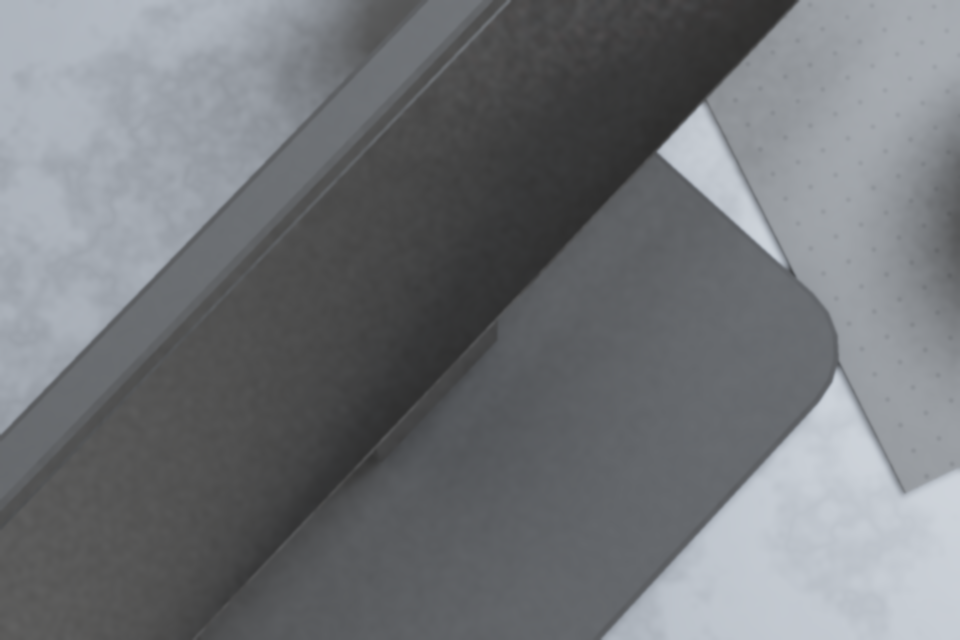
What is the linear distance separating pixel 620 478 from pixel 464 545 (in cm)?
5.5

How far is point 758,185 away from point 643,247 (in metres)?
0.05

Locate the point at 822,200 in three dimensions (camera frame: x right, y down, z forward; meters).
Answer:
(0.114, -0.040, 0.866)

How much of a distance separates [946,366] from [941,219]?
4.9 centimetres

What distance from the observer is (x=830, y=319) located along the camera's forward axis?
0.85 metres

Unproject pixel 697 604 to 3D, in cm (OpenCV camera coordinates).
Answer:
(7.1, 9.3, 84.7)

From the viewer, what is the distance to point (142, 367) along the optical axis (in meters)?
0.39

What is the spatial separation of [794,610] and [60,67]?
11.99 inches

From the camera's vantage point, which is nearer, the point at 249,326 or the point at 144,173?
the point at 249,326

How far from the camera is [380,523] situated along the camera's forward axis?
840mm

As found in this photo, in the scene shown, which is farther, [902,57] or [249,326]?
[902,57]

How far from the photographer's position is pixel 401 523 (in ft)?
2.75

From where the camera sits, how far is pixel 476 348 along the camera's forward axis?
0.82 m

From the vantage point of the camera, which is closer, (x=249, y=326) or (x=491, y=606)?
(x=249, y=326)

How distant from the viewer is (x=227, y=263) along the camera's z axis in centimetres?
38.9

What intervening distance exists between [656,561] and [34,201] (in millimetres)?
239

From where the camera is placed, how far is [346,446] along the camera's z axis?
2.135 ft

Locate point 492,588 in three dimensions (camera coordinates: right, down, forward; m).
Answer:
(0.004, 0.086, 0.836)

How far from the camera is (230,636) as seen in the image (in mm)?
834

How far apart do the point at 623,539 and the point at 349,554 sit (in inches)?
3.48

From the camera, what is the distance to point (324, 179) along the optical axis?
0.39m
